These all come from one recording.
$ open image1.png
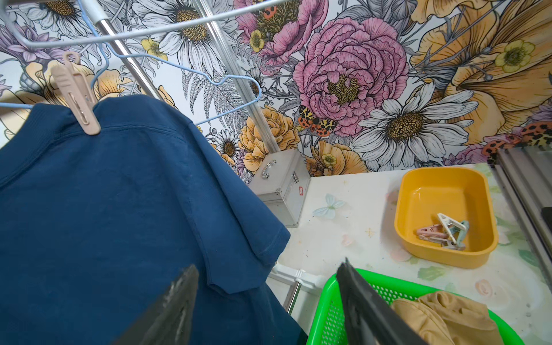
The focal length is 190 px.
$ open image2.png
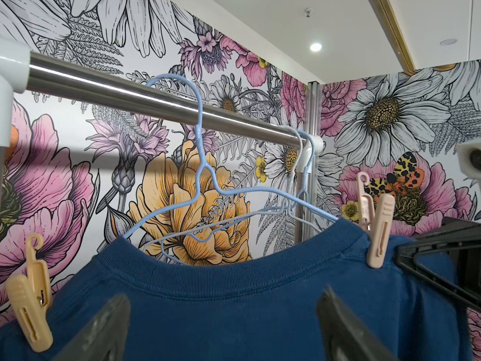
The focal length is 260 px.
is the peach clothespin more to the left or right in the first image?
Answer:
Left
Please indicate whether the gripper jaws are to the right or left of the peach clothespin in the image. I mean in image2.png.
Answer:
Left
